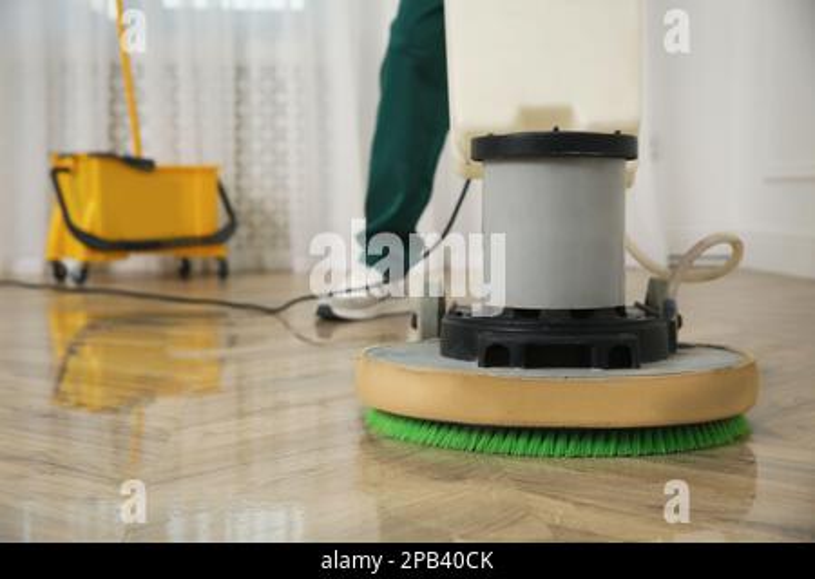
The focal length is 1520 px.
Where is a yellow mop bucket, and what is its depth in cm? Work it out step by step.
Pixel: (134, 210)
Edge pixels: (55, 208), (234, 216)
Size in the image = √((234 − 55)² + (216 − 208)²) = 179 px
Real size ≈ 51.9 cm
Depth = focal length × real size ÷ size in the image = 1520 × 51.9 ÷ 179 = 440.7 cm
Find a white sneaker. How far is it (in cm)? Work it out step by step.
Pixel: (364, 299)
Edge pixels: (317, 304), (404, 292)
Size in the image = √((404 − 317)² + (304 − 292)²) = 88 px
Real size ≈ 17.1 cm
Depth = focal length × real size ÷ size in the image = 1520 × 17.1 ÷ 88 = 295.4 cm
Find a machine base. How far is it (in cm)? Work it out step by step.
Pixel: (556, 388)
Edge pixels: (357, 388), (756, 391)
Size in the image = √((756 − 357)² + (391 − 388)²) = 399 px
Real size ≈ 43.6 cm
Depth = focal length × real size ÷ size in the image = 1520 × 43.6 ÷ 399 = 166.1 cm
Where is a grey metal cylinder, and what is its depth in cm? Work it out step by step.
Pixel: (558, 230)
Edge pixels: (529, 160), (591, 308)
Size in the image = √((591 − 529)² + (308 − 160)²) = 160 px
Real size ≈ 18.4 cm
Depth = focal length × real size ÷ size in the image = 1520 × 18.4 ÷ 160 = 174.8 cm
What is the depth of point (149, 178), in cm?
446.2
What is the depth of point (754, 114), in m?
4.726
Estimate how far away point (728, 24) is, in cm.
490.7
